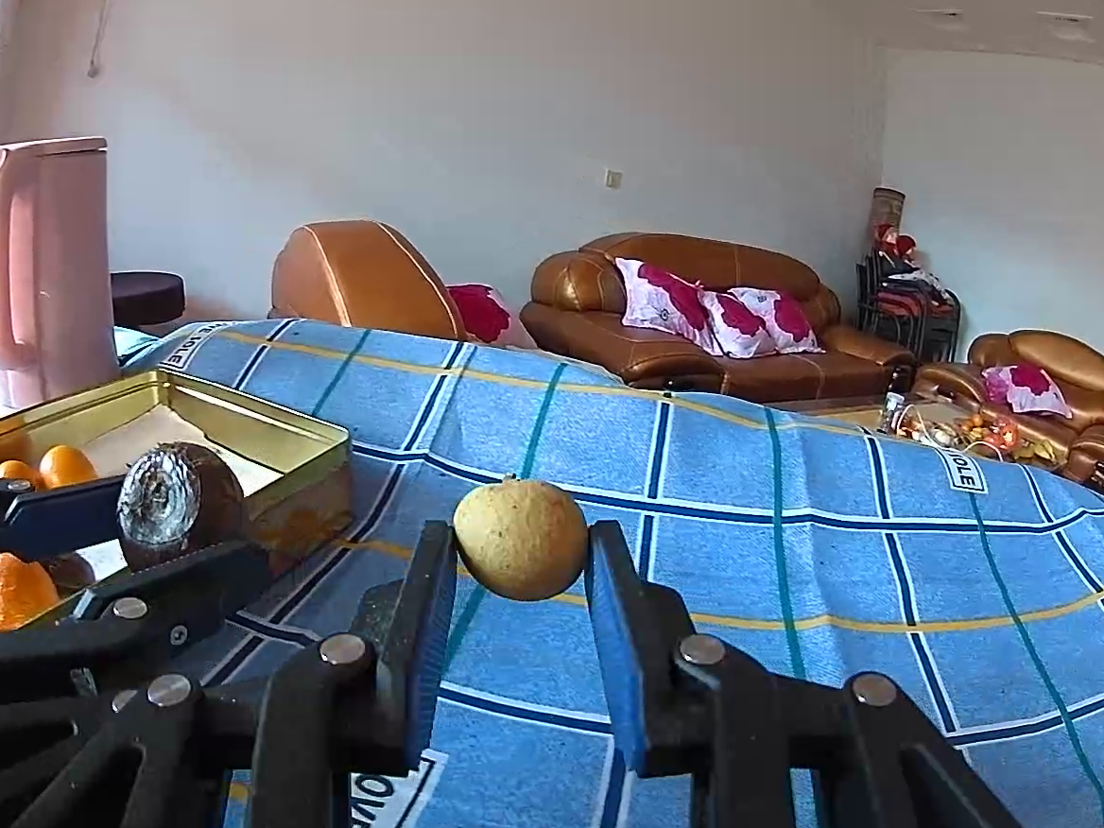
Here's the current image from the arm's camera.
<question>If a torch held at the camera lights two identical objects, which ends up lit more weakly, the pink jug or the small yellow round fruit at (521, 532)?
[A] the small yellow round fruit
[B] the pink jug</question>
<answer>B</answer>
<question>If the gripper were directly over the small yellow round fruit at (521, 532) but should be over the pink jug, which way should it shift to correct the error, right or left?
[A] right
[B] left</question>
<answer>B</answer>
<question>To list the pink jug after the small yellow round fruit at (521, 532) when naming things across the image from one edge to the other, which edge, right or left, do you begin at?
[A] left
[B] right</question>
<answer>B</answer>
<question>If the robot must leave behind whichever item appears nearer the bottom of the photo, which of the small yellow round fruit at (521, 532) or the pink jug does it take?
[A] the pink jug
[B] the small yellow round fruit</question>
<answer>A</answer>
